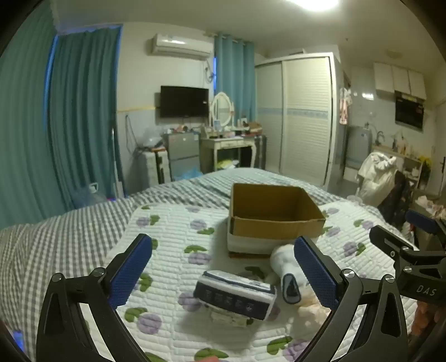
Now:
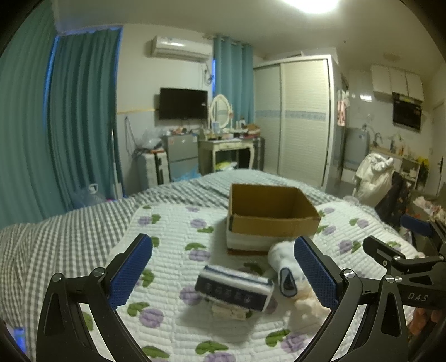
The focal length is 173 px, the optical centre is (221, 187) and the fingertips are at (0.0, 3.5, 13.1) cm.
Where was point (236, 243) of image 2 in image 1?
[237, 246]
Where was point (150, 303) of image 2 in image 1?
[148, 308]
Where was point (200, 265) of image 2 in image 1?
[200, 269]
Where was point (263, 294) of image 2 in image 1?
[265, 302]
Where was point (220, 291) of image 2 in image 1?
[221, 299]
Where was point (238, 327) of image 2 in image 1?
[239, 334]
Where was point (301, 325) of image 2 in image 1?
[304, 332]
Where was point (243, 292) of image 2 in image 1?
[244, 300]
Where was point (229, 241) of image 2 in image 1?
[230, 244]
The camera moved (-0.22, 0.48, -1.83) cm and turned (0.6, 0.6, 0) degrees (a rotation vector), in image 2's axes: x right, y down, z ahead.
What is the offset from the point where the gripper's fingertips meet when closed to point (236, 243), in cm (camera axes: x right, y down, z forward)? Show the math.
Match in image 1: (237, 246)
Lens distortion: small
Without the rotation = (237, 246) rotated by (-0.6, -0.6, 0) degrees = (235, 248)
Disparity in y = 248 - 243 = 5 px, too small to triangulate
Estimated depth: about 36.9 cm
Right of the camera: about 3.4 cm
Down from the camera: about 12.5 cm
From the fingertips = (right, down, depth) - fingertips = (3.4, 12.5, 36.9) - (0.0, 3.5, 13.1) = (3.4, 9.0, 23.8) cm
Between the fingers? no
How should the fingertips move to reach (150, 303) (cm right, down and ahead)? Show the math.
Match in image 1: (148, 308)
Lens distortion: too large to triangulate
Estimated depth: about 25.0 cm
Right of the camera: about -13.4 cm
Down from the camera: about 21.8 cm
From the fingertips = (right, down, depth) - fingertips = (-13.4, 21.8, 25.0) - (0.0, 3.5, 13.1) = (-13.4, 18.3, 11.9) cm
Between the fingers? no
